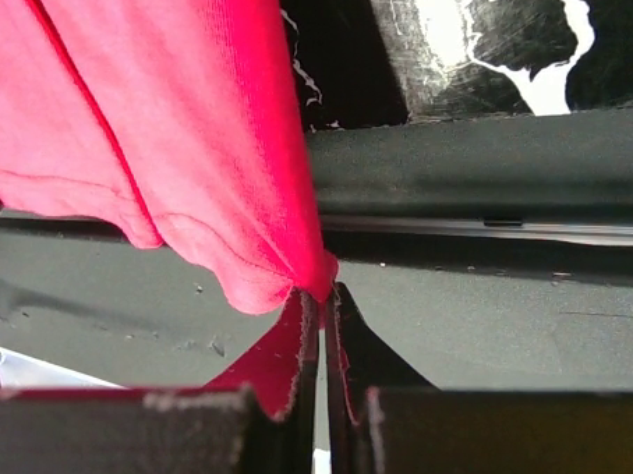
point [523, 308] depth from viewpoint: 14 cm
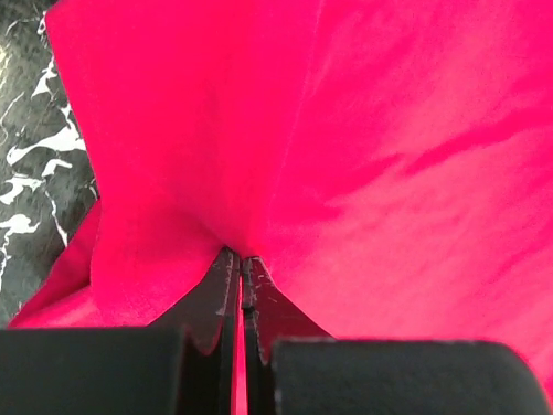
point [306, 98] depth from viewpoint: 20 cm
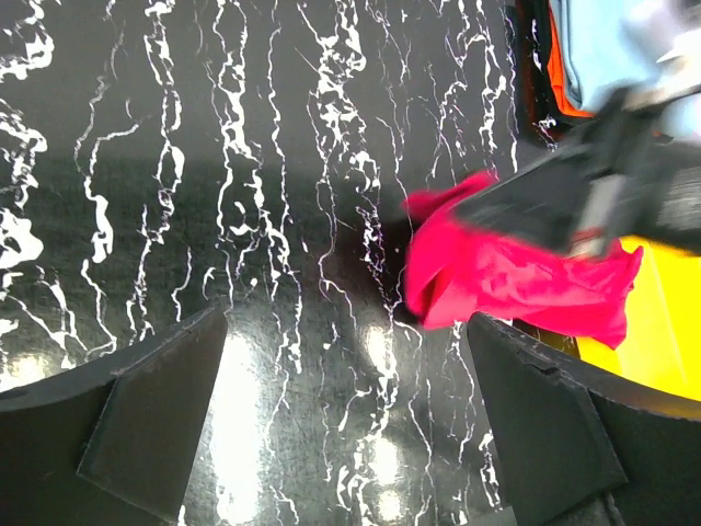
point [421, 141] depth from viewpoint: 48 cm
